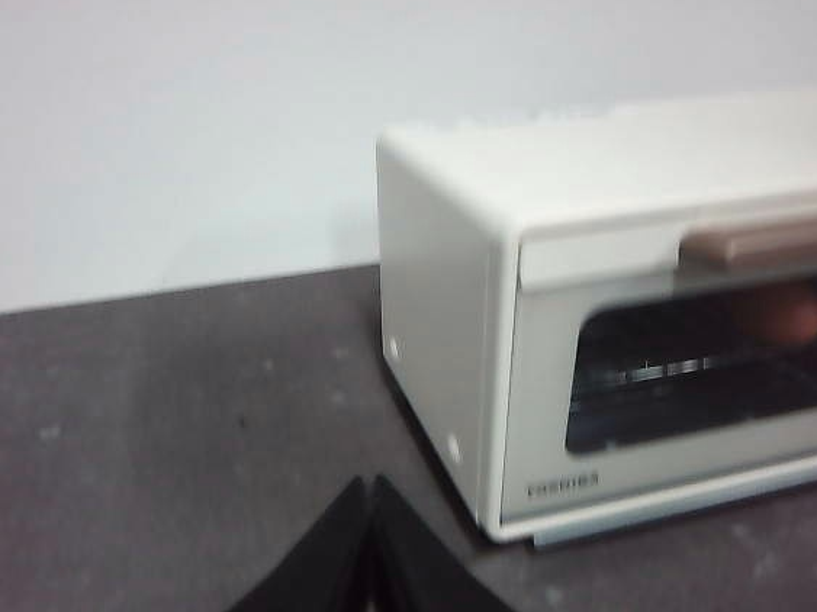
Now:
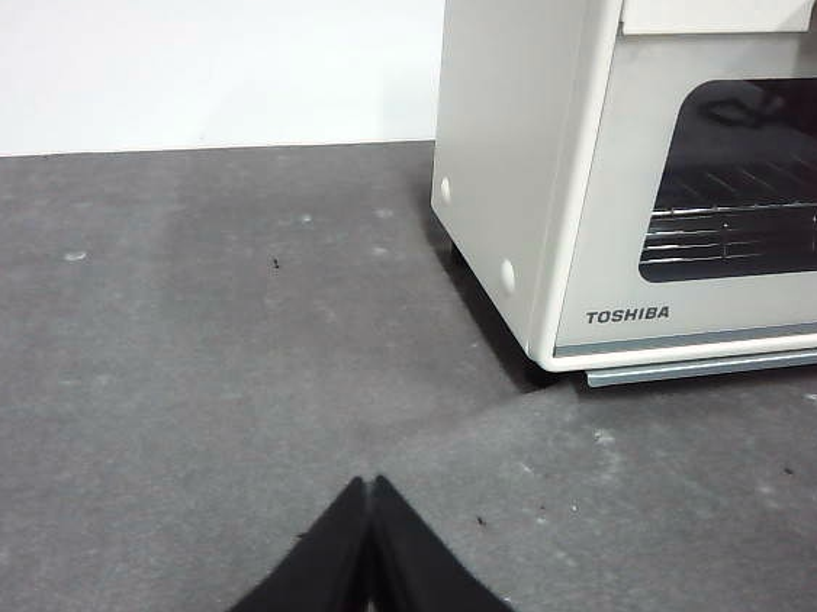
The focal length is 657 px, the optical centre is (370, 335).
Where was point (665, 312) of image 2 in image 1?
[595, 478]
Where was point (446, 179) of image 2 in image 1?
[394, 340]
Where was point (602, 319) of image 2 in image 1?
[540, 491]
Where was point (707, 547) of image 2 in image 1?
out of view
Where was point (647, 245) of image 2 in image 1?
[570, 429]
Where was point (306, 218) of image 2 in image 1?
[268, 364]
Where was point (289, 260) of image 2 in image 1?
[254, 416]
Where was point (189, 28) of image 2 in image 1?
[145, 188]
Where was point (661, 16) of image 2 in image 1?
[551, 266]
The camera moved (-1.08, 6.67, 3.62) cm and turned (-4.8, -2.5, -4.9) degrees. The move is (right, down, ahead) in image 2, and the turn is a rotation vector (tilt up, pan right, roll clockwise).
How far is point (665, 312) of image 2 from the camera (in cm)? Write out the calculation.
Match in image 1: (595, 478)
Lens distortion: small
Corrected for the turn = (595, 478) rotated by (4.8, 2.5, 4.9) degrees = (613, 443)
Shift in y = 443 − 312 = 131 px
Pixels from centre = 443 − 335 = 108 px
Depth = (focal length × move down − pixels from centre × move ahead) / shift = (657 × 6.67 − 108 × 3.62) / 131 = (4382.19 − 390.96) / 131 = 3991.23 / 131 = 30.5 cm
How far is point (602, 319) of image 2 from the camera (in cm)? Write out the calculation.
Match in image 1: (540, 491)
Lens distortion: small
Corrected for the turn = (540, 491) rotated by (4.8, 2.5, 4.9) degrees = (556, 450)
Shift in y = 450 − 319 = 131 px
Pixels from centre = 450 − 335 = 115 px
Depth = (focal length × move down − pixels from centre × move ahead) / shift = (657 × 6.67 − 115 × 3.62) / 131 = (4382.19 − 416.3) / 131 = 3965.89 / 131 = 30.3 cm
